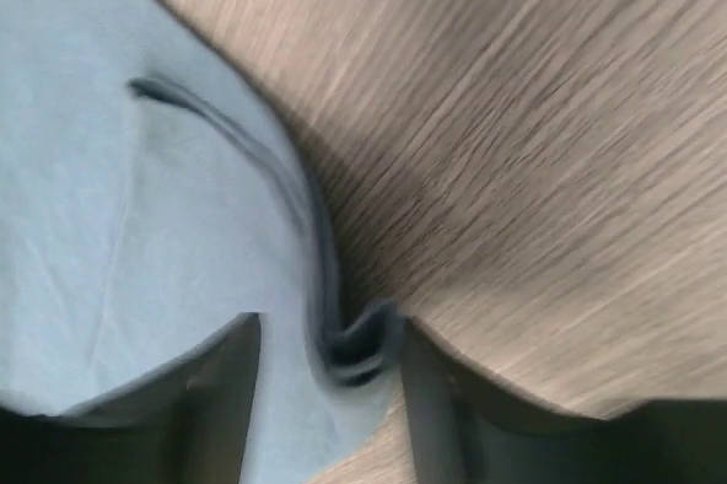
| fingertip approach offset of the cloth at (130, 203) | 7.1 centimetres. |
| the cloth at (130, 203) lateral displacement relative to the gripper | Left by 8.6 centimetres. |
